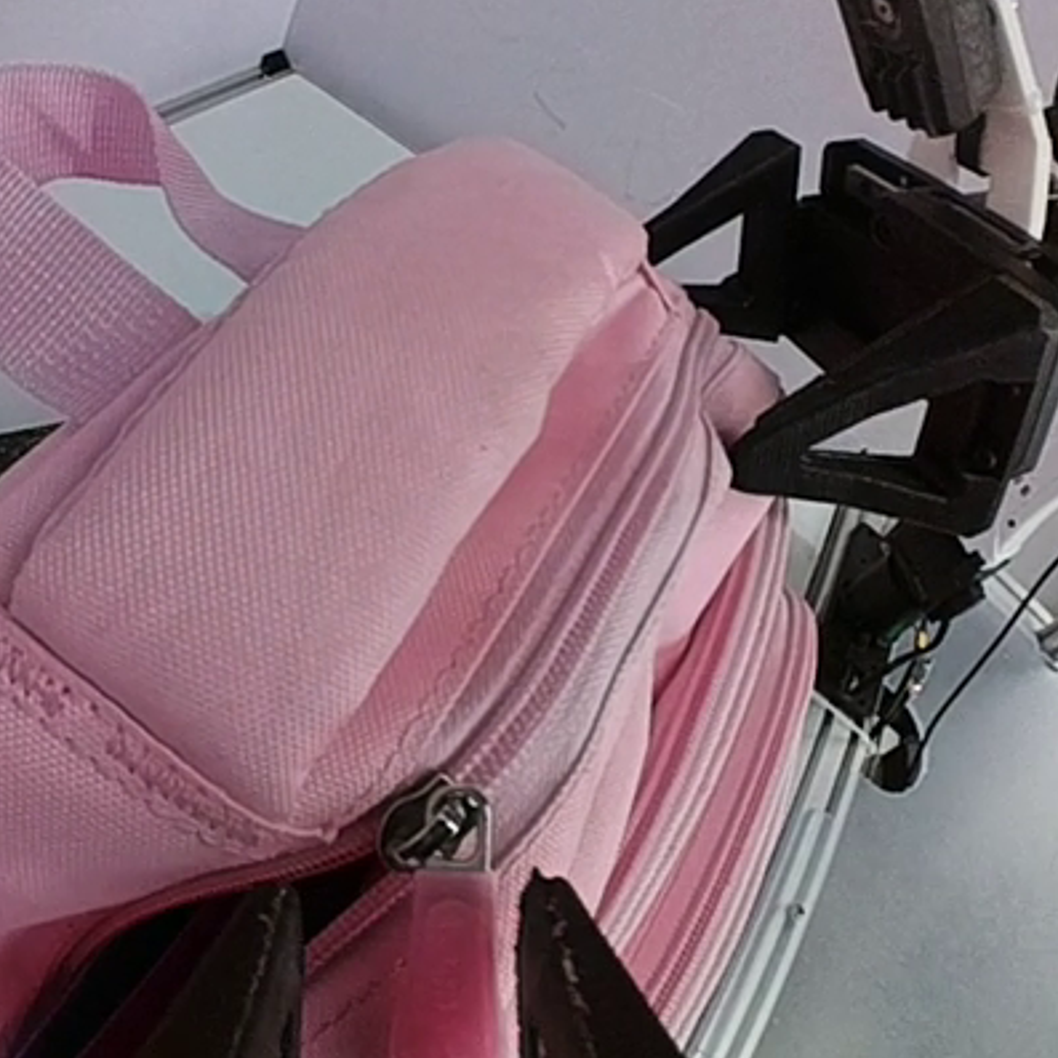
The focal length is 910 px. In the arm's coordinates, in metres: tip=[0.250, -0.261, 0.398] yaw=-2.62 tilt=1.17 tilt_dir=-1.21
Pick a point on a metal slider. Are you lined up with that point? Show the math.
Metal slider: at (433, 824)
Going straight down, the gripper lands at: (421, 910)
Gap right in the picture ≈ 0.002 m
Gap up in the picture ≈ 0.011 m
Picture right, in the arm's axes = (cos(yaw), sin(yaw)) = (cos(-2.62), sin(-2.62)) = (-0.867, -0.498)
Picture up, in the arm's axes = (-sin(yaw), cos(yaw)) = (0.498, -0.867)
Move = gap right × picture right + gap up × picture up = 0.002 × (-0.867, -0.498) + 0.011 × (0.498, -0.867) = (0.004, -0.011) m
Goal = tip + move = (0.250, -0.261) + (0.004, -0.011) = (0.254, -0.272) m
Length of the move = √(0.004² + (-0.011)²) = 0.012 m
Lined up (within 0.02 m)? 0.012 < 0.02, so yes
